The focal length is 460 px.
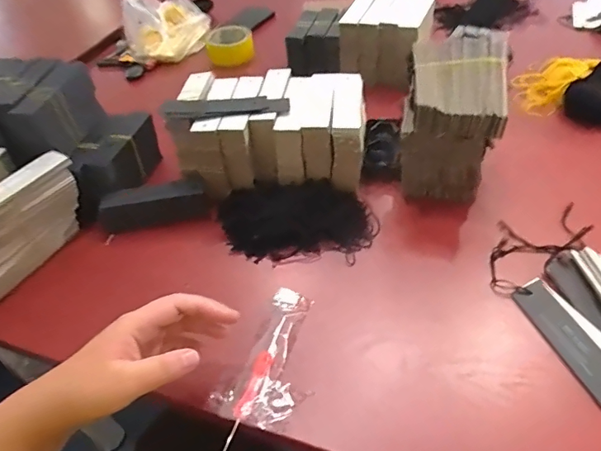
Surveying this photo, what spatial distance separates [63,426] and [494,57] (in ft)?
1.81

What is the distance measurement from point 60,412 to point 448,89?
0.47 m

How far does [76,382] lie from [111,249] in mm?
256

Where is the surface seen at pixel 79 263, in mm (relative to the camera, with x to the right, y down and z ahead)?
(-262, 46, 543)

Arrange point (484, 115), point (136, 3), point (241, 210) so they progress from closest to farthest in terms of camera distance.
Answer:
point (484, 115) → point (241, 210) → point (136, 3)

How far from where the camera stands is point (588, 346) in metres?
0.41

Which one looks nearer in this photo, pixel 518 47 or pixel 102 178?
pixel 102 178

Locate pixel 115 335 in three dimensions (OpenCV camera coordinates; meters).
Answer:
(-0.137, 0.081, 0.339)

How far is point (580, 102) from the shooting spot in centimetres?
68.3

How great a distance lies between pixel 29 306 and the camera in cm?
52.3

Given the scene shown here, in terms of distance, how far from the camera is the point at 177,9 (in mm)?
990

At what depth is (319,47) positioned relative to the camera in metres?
0.80

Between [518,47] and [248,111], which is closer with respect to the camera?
[248,111]

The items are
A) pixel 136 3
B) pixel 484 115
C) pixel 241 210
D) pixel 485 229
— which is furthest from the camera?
pixel 136 3

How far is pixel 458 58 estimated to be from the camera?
529mm

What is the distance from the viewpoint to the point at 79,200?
57.7 cm

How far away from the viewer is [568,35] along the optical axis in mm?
907

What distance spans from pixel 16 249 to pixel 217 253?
0.23m

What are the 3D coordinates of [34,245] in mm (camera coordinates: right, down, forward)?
(-310, 24, 533)

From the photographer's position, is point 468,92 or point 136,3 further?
point 136,3

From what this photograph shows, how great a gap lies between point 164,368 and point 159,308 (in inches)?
1.77

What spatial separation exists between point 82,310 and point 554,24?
99.1cm

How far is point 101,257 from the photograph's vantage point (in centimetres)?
55.1
